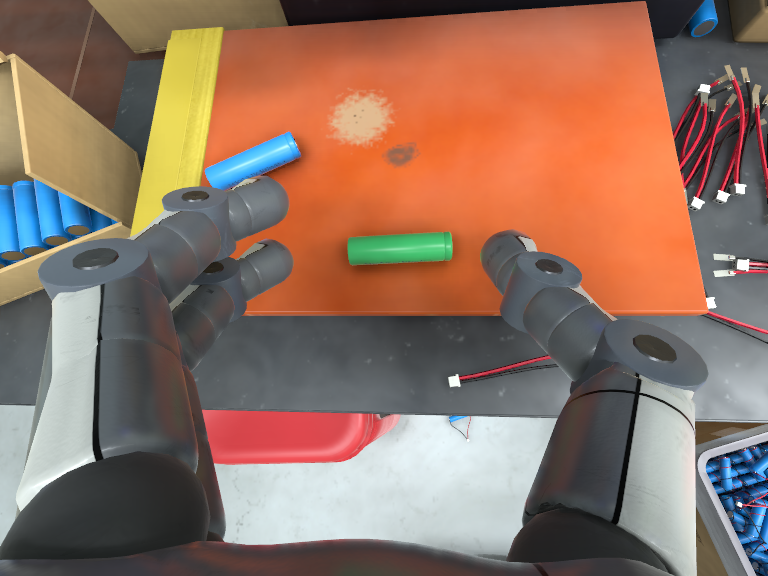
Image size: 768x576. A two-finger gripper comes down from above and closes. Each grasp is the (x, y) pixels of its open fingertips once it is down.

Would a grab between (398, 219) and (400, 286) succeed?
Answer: Yes

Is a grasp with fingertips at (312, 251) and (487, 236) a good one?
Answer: Yes

